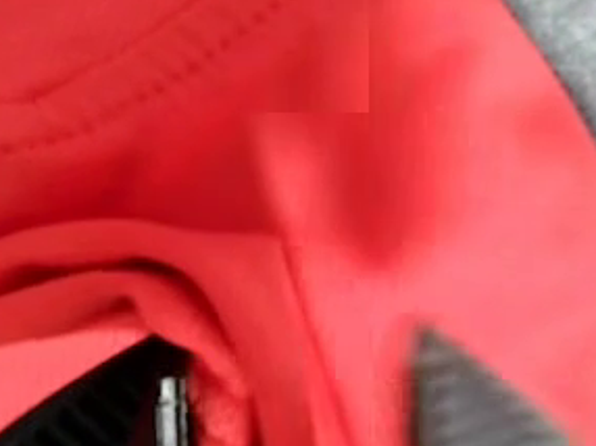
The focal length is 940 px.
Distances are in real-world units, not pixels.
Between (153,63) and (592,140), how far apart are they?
6.9 centimetres

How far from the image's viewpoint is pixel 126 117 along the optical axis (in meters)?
0.13

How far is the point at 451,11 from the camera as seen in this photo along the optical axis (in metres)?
0.13

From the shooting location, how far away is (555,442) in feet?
0.35

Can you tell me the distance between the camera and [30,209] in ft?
0.45

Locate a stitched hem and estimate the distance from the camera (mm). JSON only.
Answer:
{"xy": [196, 34], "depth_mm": 131}

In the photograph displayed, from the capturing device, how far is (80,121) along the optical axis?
13.4cm

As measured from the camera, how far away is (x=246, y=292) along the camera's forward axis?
0.12 meters

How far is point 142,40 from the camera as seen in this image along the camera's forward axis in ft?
0.43

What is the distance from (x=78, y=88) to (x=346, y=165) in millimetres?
40

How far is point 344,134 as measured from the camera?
0.13m

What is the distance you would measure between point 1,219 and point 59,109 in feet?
0.06

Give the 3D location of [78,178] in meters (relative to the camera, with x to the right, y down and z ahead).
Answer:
(-0.032, -0.007, 0.135)

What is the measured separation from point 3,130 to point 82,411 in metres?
0.05

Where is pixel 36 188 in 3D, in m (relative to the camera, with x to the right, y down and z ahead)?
(-0.038, -0.005, 0.135)
